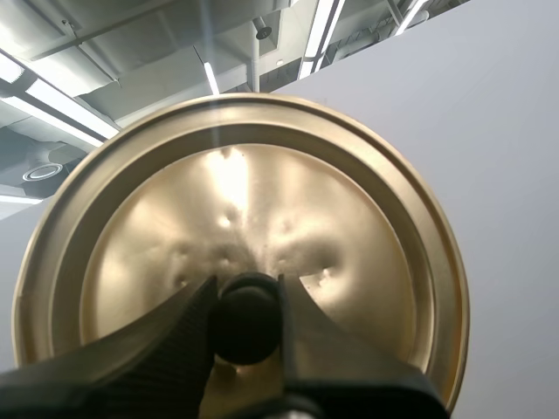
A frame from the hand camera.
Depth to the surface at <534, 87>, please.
around 315 millimetres
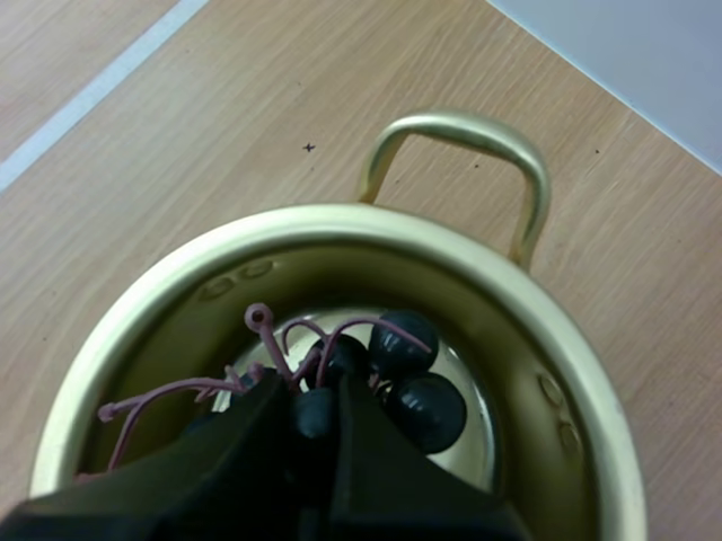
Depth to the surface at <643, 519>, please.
around 113 millimetres
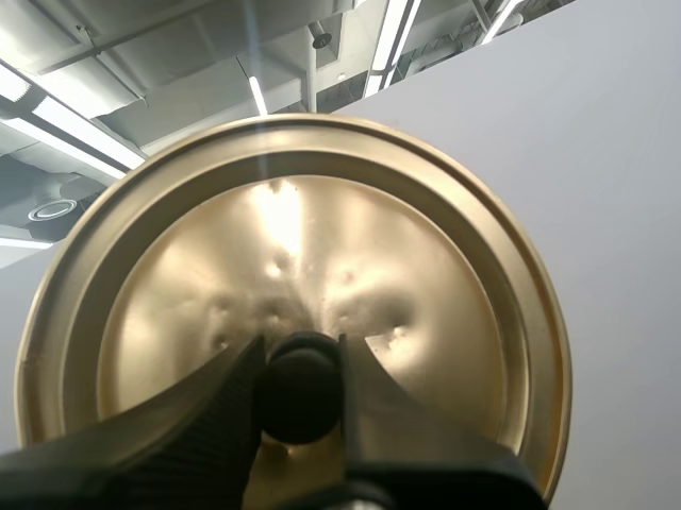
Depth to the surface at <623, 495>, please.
around 278 millimetres
